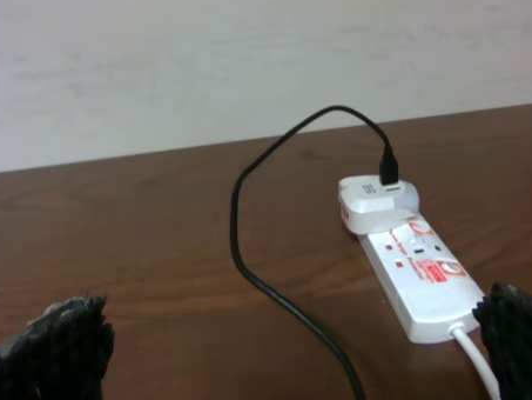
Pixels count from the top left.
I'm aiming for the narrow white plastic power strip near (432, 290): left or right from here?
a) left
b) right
b
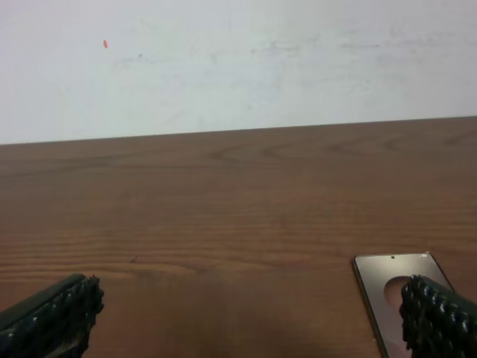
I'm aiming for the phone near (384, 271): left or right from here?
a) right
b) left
a
